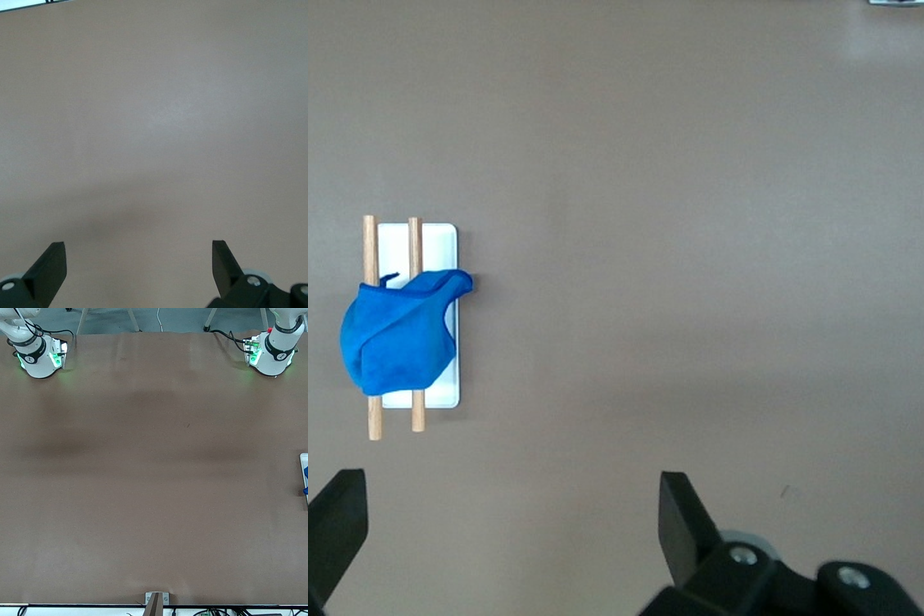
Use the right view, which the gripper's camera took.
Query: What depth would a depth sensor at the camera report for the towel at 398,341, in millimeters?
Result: 528 mm
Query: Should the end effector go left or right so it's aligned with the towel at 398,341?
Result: Left
